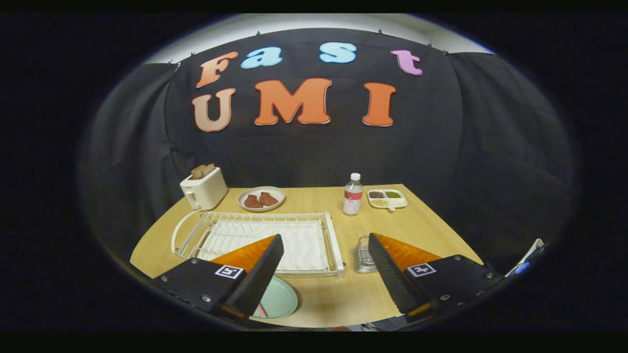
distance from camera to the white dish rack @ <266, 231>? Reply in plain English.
Somewhere near 49.6 cm.
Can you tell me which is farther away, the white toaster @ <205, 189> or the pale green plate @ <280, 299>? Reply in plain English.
Looks like the white toaster.
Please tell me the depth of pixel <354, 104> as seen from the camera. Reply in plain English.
69.1 cm or so.
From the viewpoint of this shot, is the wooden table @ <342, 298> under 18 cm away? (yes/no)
no
